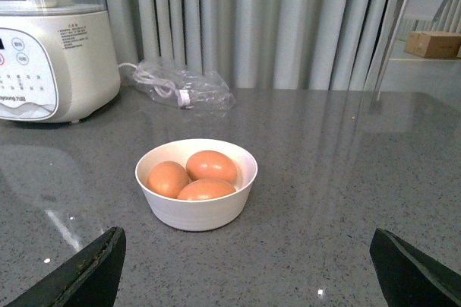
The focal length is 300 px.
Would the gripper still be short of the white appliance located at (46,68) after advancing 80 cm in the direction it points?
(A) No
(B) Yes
A

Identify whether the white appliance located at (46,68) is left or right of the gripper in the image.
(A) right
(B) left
B

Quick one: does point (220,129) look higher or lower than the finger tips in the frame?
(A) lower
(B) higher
B

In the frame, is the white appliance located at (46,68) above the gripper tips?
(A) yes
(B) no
A

